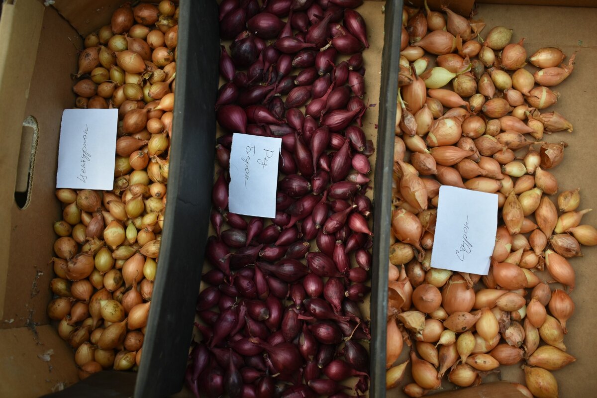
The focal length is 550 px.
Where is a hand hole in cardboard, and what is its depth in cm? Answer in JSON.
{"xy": [26, 162], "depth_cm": 52.3}
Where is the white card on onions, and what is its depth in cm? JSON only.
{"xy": [464, 230], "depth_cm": 53.8}
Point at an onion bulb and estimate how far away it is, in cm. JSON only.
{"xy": [424, 373], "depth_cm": 51.4}
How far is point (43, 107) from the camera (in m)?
0.546
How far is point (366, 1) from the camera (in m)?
0.573
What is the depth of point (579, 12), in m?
0.597
